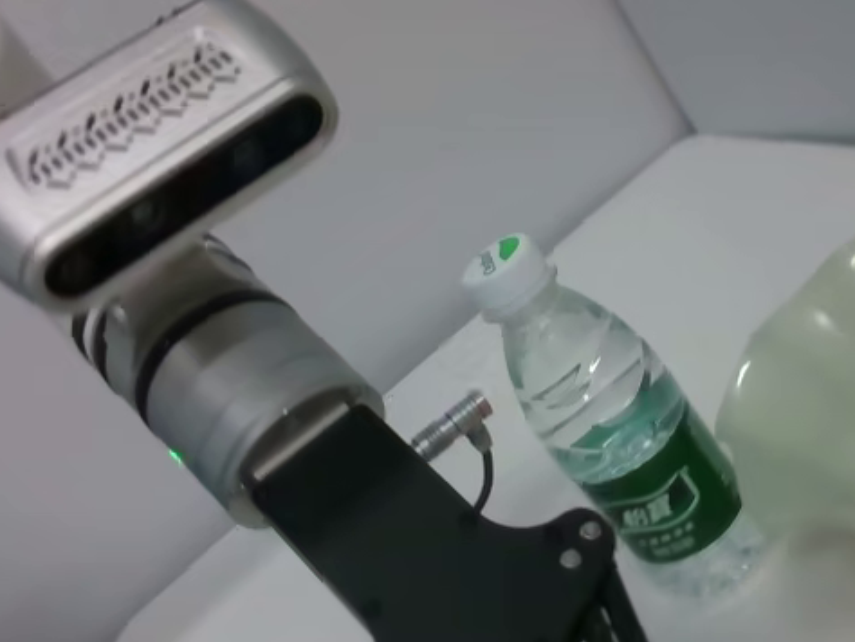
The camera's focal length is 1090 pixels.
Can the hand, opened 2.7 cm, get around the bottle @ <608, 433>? no
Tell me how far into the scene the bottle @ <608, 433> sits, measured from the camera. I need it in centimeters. 42.5
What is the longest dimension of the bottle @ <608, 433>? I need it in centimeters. 18.1
